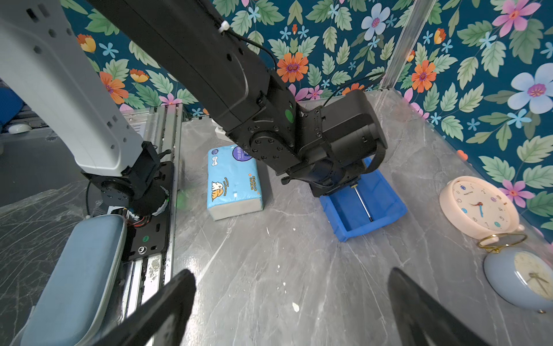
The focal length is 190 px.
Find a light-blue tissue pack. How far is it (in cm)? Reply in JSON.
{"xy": [233, 182], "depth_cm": 36.9}
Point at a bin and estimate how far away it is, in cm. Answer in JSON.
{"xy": [392, 192], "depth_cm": 36.2}
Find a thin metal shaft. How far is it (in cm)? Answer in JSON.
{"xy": [362, 203], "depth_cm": 41.8}
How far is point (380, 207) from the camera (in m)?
0.40
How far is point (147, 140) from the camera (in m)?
0.49
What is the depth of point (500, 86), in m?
0.43
